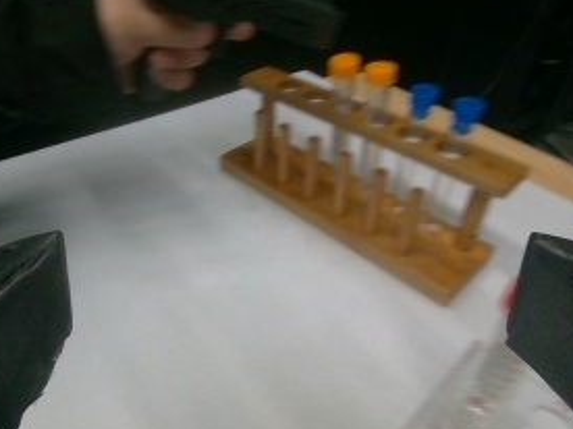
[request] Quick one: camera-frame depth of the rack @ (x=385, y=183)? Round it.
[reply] 0.32 meters
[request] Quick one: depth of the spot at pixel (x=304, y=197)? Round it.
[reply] 0.39 meters
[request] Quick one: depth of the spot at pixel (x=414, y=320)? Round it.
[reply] 0.31 meters
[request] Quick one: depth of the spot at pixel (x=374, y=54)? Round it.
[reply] 1.67 meters
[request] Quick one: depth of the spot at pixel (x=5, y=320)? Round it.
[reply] 0.06 meters
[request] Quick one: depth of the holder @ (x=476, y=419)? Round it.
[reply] 0.19 meters
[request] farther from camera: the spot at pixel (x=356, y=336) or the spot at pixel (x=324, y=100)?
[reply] the spot at pixel (x=324, y=100)
